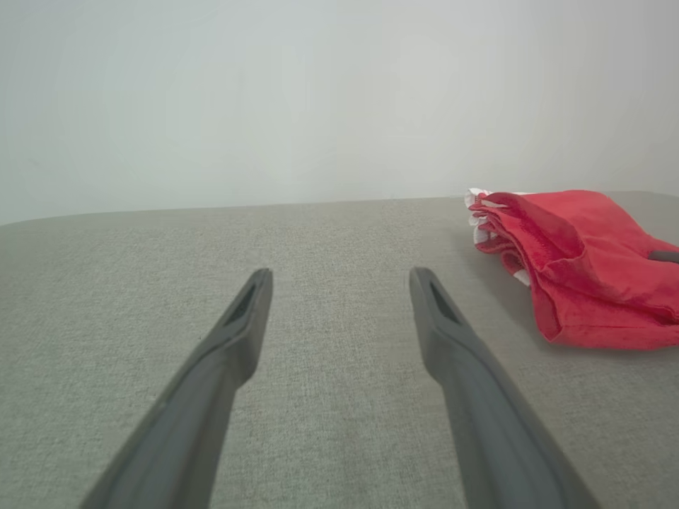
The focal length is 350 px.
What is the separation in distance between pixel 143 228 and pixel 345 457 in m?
0.324

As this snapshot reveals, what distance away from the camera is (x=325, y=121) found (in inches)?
21.86

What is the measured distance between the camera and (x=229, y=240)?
34.0 cm

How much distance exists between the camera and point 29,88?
0.462m

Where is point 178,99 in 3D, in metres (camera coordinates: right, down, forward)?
(-0.235, -0.228, 0.504)

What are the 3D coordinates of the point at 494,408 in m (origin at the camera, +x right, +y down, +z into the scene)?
(0.031, 0.031, 0.067)

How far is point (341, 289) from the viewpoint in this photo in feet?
0.896

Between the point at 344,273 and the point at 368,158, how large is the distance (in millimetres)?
356

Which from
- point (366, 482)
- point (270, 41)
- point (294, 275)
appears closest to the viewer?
point (366, 482)

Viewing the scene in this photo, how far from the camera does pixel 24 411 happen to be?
0.592ft

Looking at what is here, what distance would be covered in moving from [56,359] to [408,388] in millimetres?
224

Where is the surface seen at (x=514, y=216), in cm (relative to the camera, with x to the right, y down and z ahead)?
(14.4, -3.1, 28.3)

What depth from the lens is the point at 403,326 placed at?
241 mm

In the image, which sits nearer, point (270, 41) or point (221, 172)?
point (270, 41)

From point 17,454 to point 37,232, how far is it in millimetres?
299

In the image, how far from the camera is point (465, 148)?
2.024ft

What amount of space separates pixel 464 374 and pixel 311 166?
0.543 meters

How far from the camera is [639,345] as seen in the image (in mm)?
221

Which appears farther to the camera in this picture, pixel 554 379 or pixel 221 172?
pixel 221 172

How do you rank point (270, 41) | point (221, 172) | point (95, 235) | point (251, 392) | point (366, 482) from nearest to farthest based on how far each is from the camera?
point (366, 482) → point (251, 392) → point (95, 235) → point (270, 41) → point (221, 172)

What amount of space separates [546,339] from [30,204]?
718 millimetres

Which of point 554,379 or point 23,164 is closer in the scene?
point 554,379

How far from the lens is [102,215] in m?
0.421
